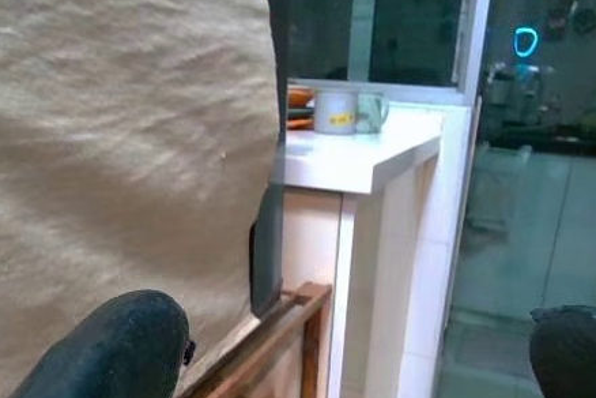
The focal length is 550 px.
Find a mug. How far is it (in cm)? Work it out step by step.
Location: (334, 104)
Edge pixels: (315, 112), (355, 112)
Size in the image = 355 − 315 = 40 px
Physical size ≈ 7.5 cm
Distance from the camera = focal length × physical size ÷ size in the image = 550 × 7.5 ÷ 40 = 103.1 cm
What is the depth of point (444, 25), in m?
1.140
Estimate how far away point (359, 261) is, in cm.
77.7
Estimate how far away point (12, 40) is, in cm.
24.7
